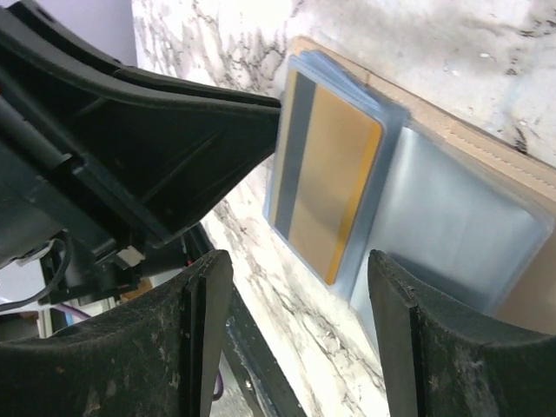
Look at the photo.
1. In the frame, are the gripper jaws left or right of the gold credit card at pixel (331, 134)?
Left.
2. Determine whether a 2.2 inches forward translation of the gripper moves the fingertips beyond the point level with the gold credit card at pixel (331, 134).
Yes.
